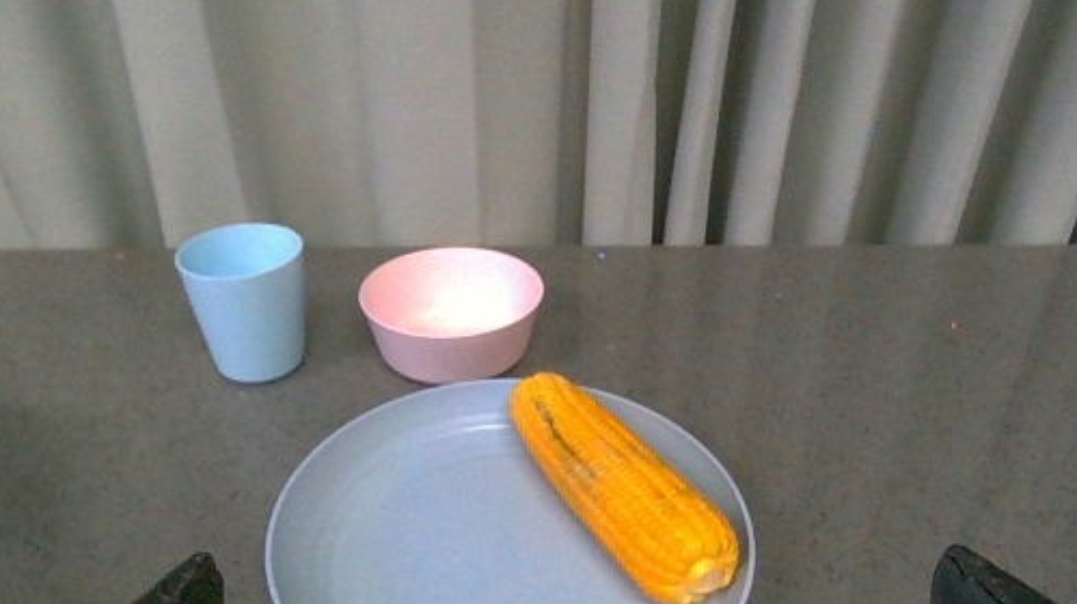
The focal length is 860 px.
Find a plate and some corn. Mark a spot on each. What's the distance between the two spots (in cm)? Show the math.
Plate: at (439, 577), depth ≈ 40.7 cm
Corn: at (672, 542), depth ≈ 37.1 cm
Difference across the image ≈ 10.6 cm
Depth difference = 40.7 - 37.1 = 3.6 cm
Total distance = √(difference across the image² + depth difference²) = √(10.6² + 3.6²) = 11.2 cm
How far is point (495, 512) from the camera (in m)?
0.443
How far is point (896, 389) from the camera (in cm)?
54.8
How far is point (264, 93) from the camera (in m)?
0.673
